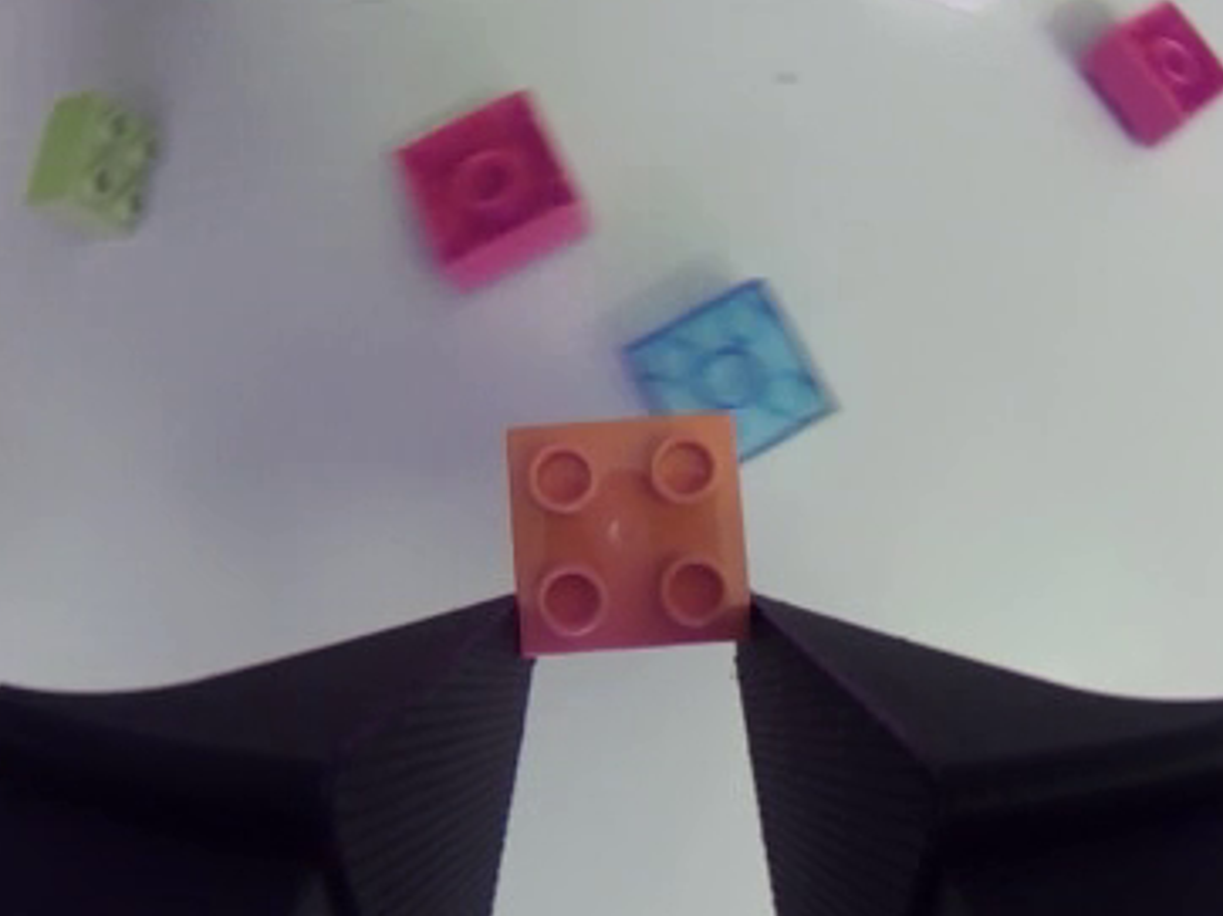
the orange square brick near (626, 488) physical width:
3.1 centimeters
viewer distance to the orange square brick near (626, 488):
10.4 centimeters
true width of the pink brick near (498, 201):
3.1 centimeters
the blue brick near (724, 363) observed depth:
14.9 centimeters
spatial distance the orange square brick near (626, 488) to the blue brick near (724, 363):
5.3 centimeters
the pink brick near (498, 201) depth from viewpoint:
15.2 centimeters
